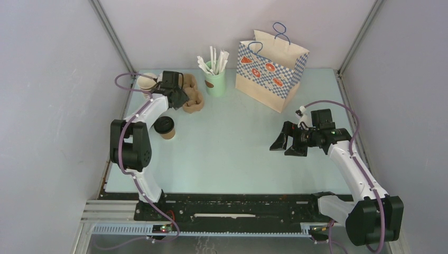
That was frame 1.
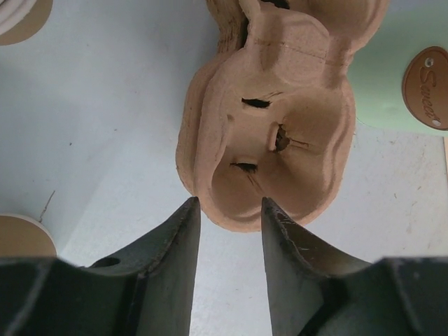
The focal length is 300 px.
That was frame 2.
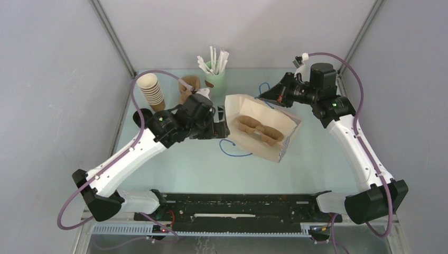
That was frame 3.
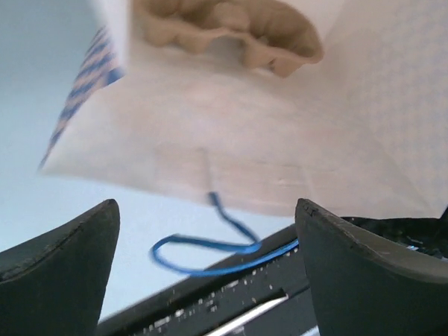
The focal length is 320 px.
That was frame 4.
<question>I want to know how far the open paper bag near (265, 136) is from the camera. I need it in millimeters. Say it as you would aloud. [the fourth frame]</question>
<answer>two hundred seventy-eight millimetres</answer>
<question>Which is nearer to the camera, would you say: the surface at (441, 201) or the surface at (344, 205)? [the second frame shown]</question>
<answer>the surface at (344, 205)</answer>
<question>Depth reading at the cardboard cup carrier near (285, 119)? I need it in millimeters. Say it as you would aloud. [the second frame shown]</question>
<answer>two hundred twelve millimetres</answer>
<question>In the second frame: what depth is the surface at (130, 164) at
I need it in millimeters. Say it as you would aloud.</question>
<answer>two hundred twenty-five millimetres</answer>
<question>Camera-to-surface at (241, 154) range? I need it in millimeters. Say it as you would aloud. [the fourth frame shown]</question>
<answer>two hundred fifty-one millimetres</answer>
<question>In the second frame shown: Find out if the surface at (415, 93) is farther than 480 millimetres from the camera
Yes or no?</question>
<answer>no</answer>
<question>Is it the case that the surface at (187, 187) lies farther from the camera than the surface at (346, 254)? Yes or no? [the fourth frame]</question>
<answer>yes</answer>
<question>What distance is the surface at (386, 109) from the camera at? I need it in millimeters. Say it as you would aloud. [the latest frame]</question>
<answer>three hundred eleven millimetres</answer>
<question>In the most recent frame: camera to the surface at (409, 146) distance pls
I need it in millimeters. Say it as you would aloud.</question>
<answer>two hundred eighty-one millimetres</answer>
